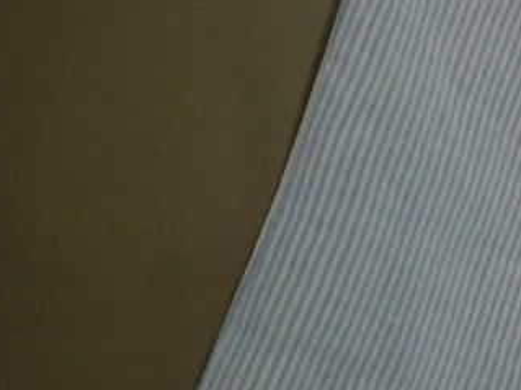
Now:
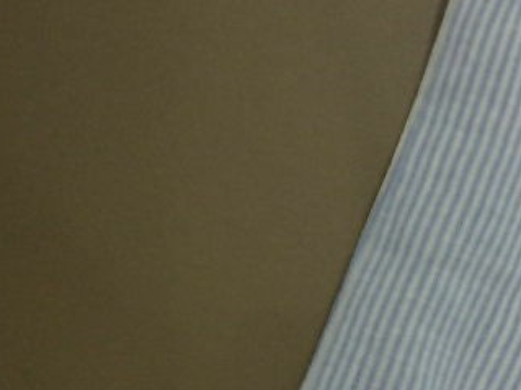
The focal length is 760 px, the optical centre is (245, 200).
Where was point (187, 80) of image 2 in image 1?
[62, 180]
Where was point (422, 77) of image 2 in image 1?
[280, 176]
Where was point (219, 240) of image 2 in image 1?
[91, 327]
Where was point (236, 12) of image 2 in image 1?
[109, 117]
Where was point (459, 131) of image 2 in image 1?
[313, 225]
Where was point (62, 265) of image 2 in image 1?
out of view
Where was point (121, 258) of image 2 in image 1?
out of view
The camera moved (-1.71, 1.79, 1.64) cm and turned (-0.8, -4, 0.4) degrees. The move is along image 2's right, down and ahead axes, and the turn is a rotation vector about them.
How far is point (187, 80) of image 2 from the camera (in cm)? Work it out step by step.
Same point in image 1: (62, 180)
Lens distortion: small
Corrected for the turn = (62, 180) rotated by (0.8, 4, -0.4) degrees = (117, 171)
Disparity in y = 171 − 80 = 91 px
Pixels from centre = 171 − 200 = -29 px
Depth = (focal length × move down − pixels from centre × move ahead) ÷ disparity = (760 × 1.79 − (-29) × 1.64) ÷ 91 = (1360.4 − (-47.56)) ÷ 91 = 1407.96 ÷ 91 = 15.5 cm
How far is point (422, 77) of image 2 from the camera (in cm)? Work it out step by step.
Same point in image 1: (280, 176)
Lens distortion: small
Corrected for the turn = (280, 176) rotated by (0.8, 4, -0.4) degrees = (333, 165)
Disparity in x = 333 − 422 = -89 px
Pixels from centre = 333 − 245 = 88 px
Depth = (focal length × move right − pixels from centre × move ahead) ÷ disparity = (760 × (-1.71) − 88 × 1.64) ÷ (-89) = (-1299.6 − 144.32) ÷ (-89) = -1443.92 ÷ (-89) = 16.2 cm
